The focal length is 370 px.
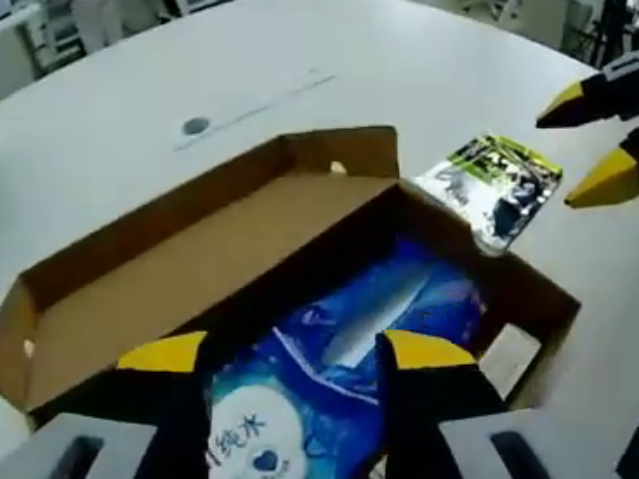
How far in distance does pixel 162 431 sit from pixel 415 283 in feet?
0.634

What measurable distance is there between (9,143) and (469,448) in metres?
0.772

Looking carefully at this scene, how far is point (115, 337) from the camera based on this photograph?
19.3 cm

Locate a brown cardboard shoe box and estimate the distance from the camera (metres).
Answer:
(162,262), 0.275 metres

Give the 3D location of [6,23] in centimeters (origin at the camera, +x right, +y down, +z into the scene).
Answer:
(-246.6, -155.3, 168.9)

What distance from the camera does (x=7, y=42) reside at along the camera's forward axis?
167.6cm

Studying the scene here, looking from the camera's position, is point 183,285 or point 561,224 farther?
point 561,224

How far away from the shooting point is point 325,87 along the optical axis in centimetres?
50.8

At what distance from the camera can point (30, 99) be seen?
23.75 inches

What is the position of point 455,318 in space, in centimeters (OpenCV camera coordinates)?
(8.8, 5.4, 22.4)

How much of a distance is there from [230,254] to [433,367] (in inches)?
7.07

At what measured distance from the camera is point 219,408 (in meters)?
0.205

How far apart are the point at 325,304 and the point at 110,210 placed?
288 millimetres

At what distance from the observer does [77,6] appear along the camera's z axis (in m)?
1.780

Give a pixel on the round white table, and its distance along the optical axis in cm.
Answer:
(303,75), 53.7 cm

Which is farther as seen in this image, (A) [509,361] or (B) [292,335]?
(B) [292,335]

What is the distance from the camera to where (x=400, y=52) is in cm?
57.7

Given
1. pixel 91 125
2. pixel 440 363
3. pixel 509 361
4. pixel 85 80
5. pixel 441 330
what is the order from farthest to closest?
pixel 85 80, pixel 91 125, pixel 441 330, pixel 509 361, pixel 440 363

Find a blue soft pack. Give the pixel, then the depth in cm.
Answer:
(303, 403), 20.7 cm

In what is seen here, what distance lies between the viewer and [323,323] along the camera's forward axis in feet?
0.710
